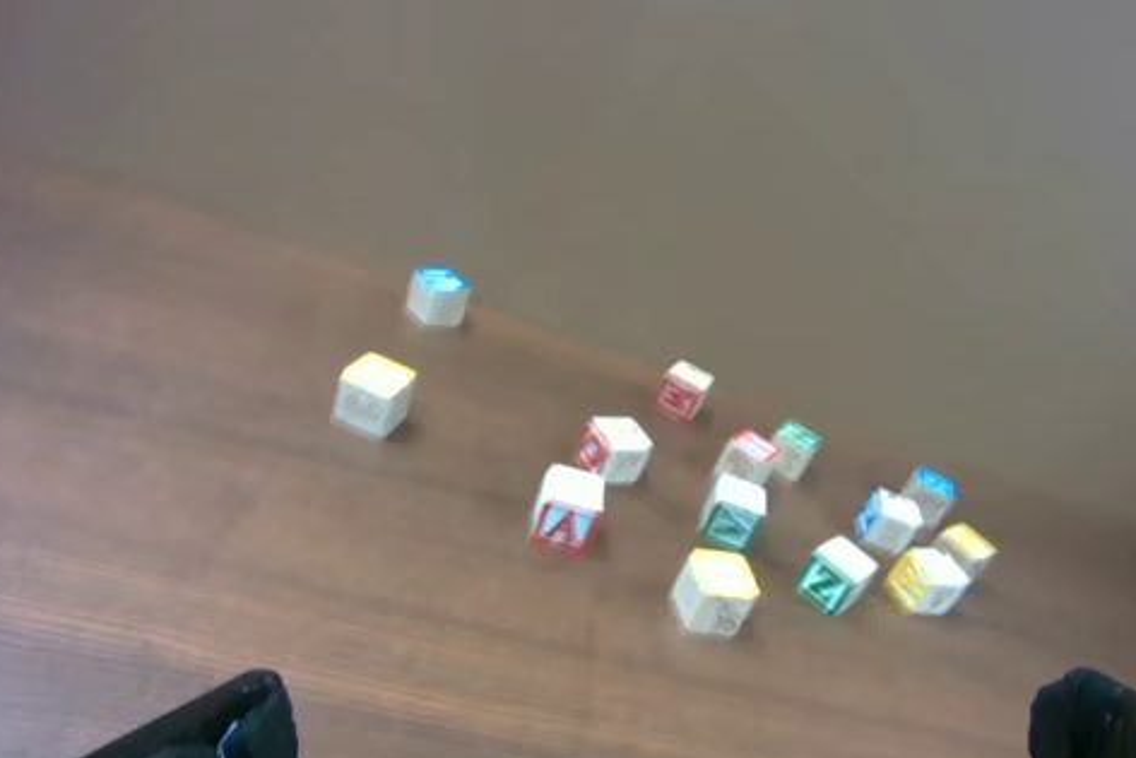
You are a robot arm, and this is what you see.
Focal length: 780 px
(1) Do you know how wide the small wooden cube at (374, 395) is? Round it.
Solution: 4 cm
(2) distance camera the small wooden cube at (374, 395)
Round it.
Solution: 40 cm
